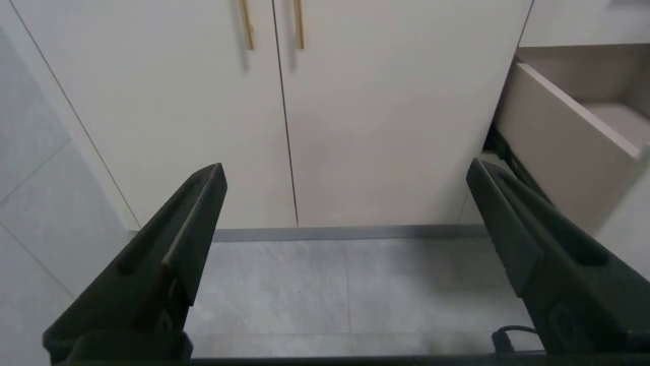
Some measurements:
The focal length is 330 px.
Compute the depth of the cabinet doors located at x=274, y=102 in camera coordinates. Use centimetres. 63.1
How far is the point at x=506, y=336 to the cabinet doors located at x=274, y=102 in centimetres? 71.2
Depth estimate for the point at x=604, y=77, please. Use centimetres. 71.6
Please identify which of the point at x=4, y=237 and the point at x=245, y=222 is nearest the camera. point at x=4, y=237
